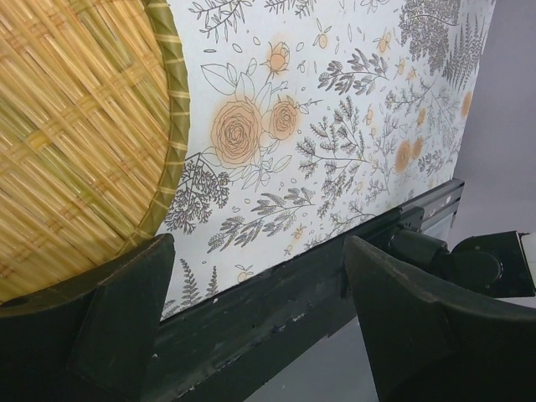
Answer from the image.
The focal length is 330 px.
**Question:** I'm aiming for the woven-straw plate at <75, 142>: left or right from here?
**Answer:** left

**Question:** What is the forward (approach-axis) distance from the jaw tips to the woven-straw plate at <75, 142>? (in millimeters) A rough figure will do.
**Answer:** 17

